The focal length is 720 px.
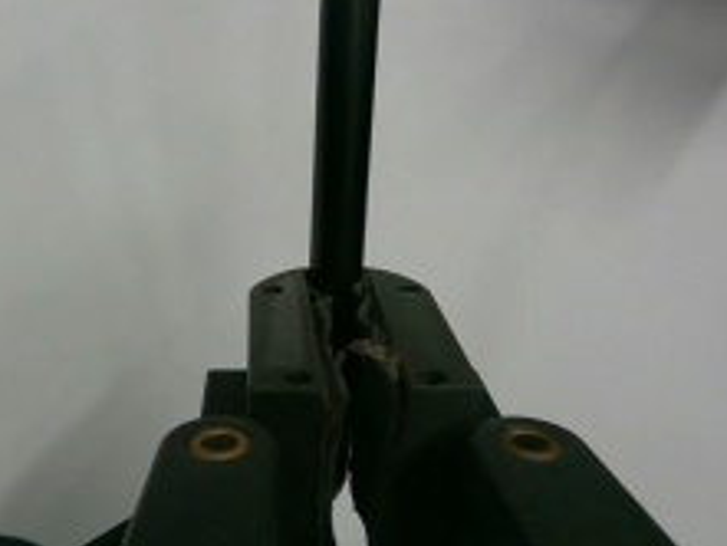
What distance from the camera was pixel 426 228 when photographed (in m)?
0.219

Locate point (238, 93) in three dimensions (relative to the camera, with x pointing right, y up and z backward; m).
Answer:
(-0.040, 0.057, -0.226)

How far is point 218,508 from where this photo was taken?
6.0cm

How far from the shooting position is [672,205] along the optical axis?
0.254m

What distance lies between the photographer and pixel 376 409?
83 millimetres

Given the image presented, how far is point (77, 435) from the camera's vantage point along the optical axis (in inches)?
6.18

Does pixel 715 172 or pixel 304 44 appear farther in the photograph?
pixel 715 172

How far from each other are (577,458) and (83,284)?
14.1 centimetres

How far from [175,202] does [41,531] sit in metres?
0.094

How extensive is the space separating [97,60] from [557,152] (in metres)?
0.153

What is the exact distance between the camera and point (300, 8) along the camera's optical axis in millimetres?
254

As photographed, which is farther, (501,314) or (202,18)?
(202,18)

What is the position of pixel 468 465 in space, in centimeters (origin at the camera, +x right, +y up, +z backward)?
(1.0, -1.9, -7.3)

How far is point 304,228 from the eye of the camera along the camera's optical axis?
0.675 feet

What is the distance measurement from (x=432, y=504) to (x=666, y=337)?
16.8 cm

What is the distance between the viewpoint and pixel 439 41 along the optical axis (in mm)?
265

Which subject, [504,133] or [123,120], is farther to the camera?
[504,133]

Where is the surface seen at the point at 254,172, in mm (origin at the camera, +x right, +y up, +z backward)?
(-33, 30, -211)

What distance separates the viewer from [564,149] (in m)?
0.254

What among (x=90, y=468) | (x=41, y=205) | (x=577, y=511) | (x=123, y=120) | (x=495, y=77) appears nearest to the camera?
(x=577, y=511)

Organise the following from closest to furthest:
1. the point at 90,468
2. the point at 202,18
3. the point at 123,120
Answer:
the point at 90,468 → the point at 123,120 → the point at 202,18

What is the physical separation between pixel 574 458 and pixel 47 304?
0.464ft

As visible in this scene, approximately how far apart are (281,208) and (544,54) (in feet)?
0.425
